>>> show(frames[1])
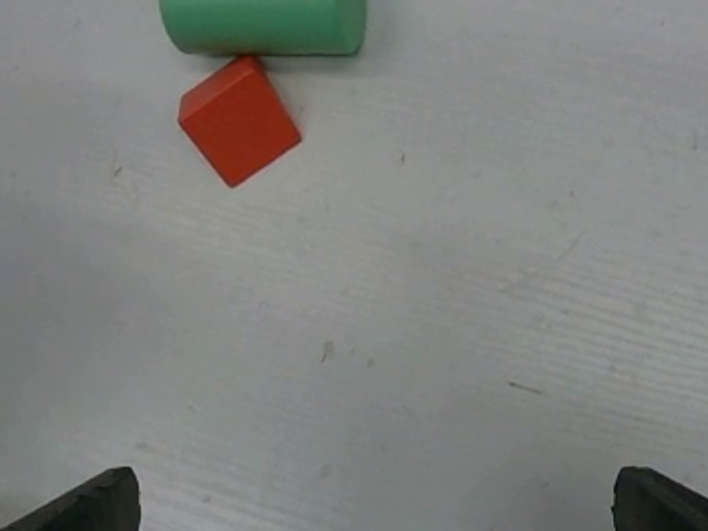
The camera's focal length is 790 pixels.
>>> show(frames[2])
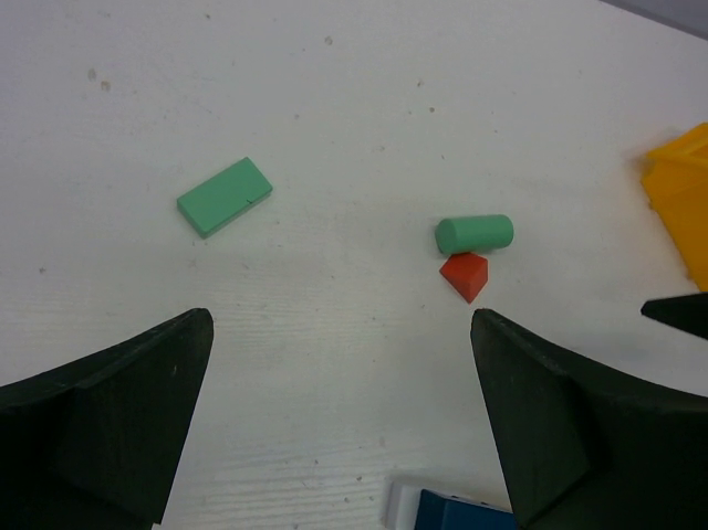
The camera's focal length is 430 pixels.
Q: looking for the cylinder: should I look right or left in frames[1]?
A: Left.
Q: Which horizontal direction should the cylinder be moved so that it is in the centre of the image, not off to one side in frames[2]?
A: Left.
